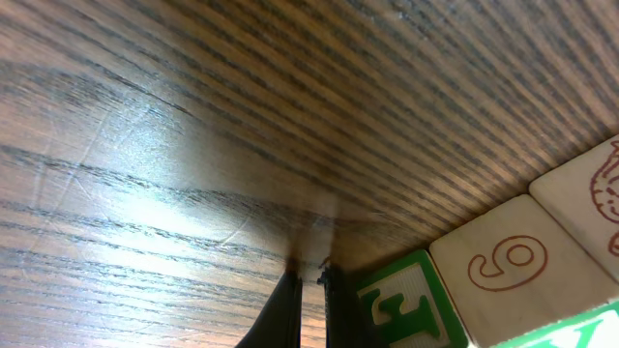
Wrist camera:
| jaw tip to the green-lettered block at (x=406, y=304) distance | 29 mm |
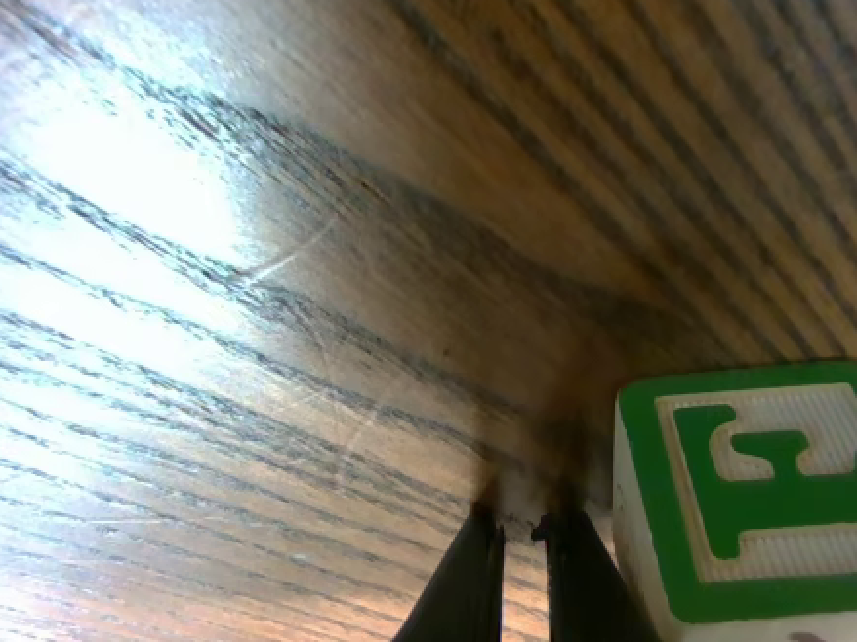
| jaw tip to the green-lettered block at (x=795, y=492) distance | 44 mm |
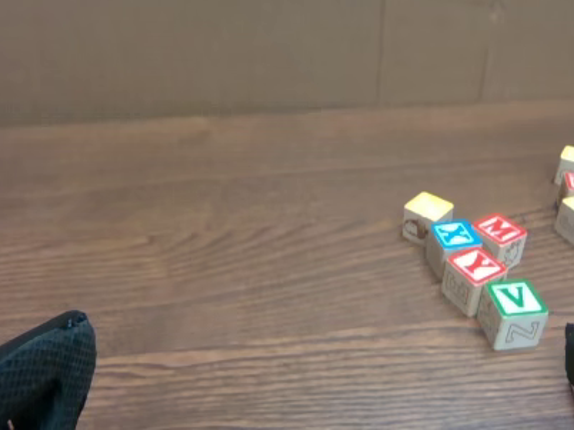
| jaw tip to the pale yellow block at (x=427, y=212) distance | 281 mm |
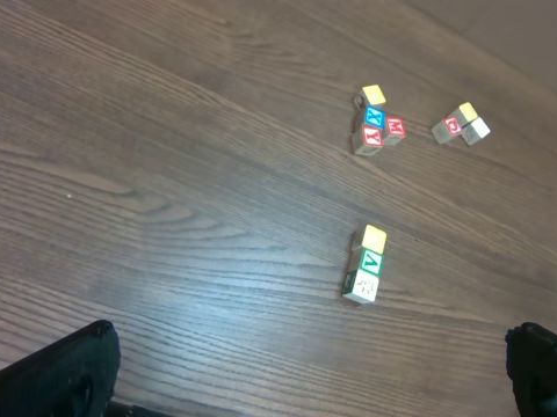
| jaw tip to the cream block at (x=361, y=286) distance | 358 mm |
